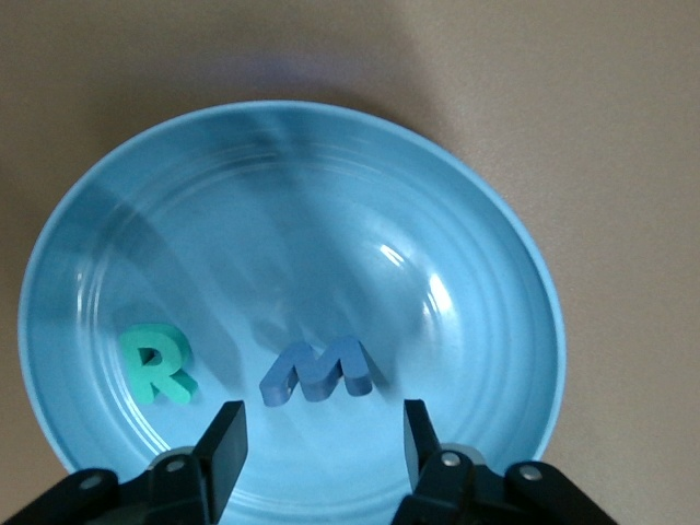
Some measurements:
how to center the jaws on the blue plate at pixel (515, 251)? left or right, up or down, how much
Reply in plain English.

The planar move that aligns the end effector with the blue plate is 6.5 centimetres to the right and 6.6 centimetres up.

Depth estimate for the blue plate, please. Reply in plain English.

The photo places the blue plate at a depth of 14.1 centimetres.

